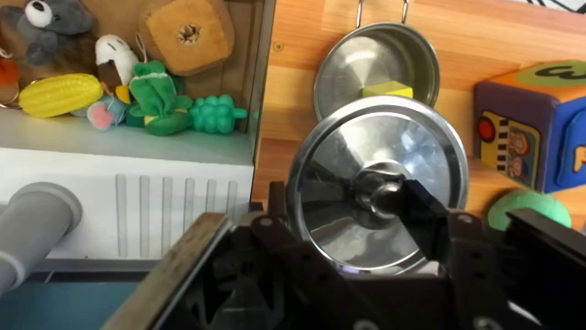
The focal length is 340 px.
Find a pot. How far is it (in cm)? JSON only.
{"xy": [376, 77], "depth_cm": 27.3}
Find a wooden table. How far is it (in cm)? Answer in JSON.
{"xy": [290, 92], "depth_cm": 27.4}
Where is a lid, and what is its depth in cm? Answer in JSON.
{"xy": [339, 156], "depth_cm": 17.4}
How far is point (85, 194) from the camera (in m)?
0.274
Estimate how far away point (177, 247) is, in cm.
10.5
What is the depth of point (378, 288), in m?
0.090
